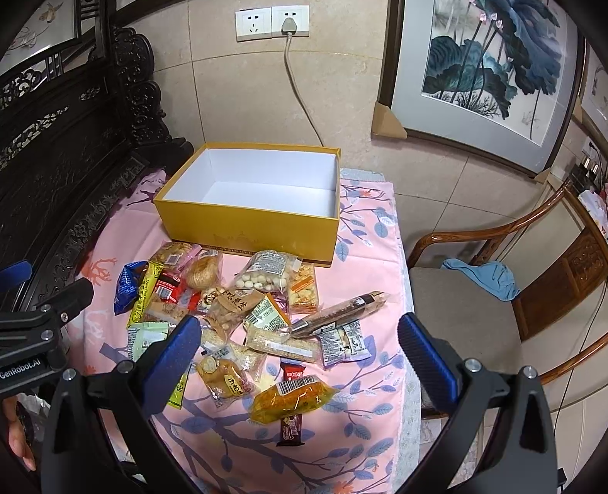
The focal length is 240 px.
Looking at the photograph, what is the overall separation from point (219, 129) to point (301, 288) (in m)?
0.510

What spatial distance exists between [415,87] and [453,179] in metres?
0.338

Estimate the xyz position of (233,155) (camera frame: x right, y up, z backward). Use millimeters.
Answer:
(-165, 217, -513)

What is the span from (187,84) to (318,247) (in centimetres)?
55.7

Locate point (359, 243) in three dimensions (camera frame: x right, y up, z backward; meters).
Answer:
(0.110, 0.008, -0.462)

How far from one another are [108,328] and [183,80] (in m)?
0.618

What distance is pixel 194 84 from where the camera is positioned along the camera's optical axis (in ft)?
1.546

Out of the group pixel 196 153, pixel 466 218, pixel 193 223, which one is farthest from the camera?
pixel 466 218

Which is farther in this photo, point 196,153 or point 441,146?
point 441,146

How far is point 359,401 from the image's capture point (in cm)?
27.3

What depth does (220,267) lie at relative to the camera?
396mm

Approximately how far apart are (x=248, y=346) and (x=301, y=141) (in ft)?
1.733

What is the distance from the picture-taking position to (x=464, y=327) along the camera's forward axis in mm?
583

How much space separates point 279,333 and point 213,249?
0.712 ft

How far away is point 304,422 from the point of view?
255mm

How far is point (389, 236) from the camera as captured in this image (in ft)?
1.557

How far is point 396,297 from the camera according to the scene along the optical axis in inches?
15.08

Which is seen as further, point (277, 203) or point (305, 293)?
point (277, 203)

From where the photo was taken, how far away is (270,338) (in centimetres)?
29.7

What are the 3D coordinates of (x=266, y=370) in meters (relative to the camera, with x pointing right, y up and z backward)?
(-0.052, -0.176, -0.302)

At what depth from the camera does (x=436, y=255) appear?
2.983ft

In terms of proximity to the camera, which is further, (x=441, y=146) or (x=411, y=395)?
(x=441, y=146)

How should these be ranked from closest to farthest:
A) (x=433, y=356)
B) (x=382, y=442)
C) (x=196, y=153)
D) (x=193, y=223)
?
(x=433, y=356), (x=382, y=442), (x=193, y=223), (x=196, y=153)
